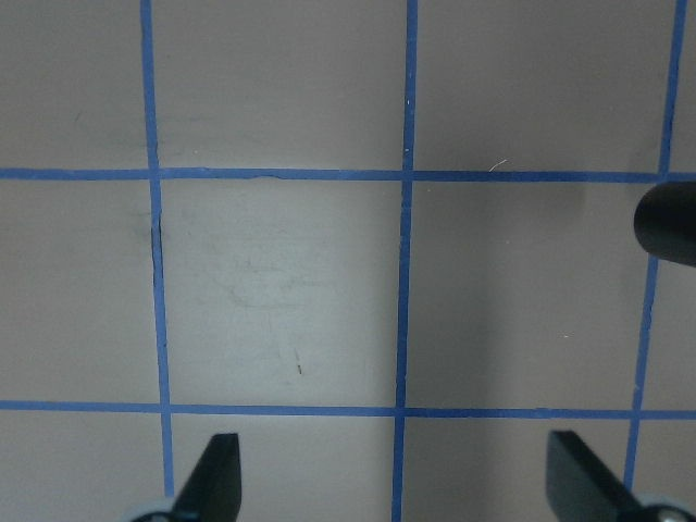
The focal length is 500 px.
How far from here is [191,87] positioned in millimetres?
468

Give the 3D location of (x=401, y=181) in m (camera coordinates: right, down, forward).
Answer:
(0.047, -0.075, 0.480)

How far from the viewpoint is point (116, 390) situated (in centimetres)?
51.7

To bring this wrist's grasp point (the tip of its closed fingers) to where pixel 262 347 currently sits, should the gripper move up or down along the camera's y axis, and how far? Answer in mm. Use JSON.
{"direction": "down", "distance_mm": 30}

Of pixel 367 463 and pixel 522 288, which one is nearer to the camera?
pixel 522 288

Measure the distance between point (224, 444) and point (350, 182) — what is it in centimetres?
36.6

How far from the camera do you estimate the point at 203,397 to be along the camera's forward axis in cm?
51.7

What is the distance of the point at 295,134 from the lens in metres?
0.474

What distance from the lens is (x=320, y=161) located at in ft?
1.569

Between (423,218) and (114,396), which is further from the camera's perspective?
(114,396)

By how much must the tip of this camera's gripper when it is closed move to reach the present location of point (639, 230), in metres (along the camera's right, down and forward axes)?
(0.186, -0.079, 0.186)

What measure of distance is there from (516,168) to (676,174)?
15.3cm

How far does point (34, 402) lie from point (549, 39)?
622 millimetres

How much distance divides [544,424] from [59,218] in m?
0.528

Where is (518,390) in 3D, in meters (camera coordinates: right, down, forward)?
(0.168, 0.134, 0.513)

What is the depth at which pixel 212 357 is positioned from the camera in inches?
20.10

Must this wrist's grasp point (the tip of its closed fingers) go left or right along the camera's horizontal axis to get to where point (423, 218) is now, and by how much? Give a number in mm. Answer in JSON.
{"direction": "right", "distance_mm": 56}

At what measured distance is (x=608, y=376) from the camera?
509mm

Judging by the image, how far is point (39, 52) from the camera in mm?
464

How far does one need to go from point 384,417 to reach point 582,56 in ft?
1.300

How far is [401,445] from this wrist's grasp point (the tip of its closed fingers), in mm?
389

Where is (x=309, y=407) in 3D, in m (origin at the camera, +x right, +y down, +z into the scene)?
(-0.045, 0.152, 0.518)

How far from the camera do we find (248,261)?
49.4 cm

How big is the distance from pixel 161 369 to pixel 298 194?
0.228 m

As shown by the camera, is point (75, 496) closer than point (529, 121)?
No
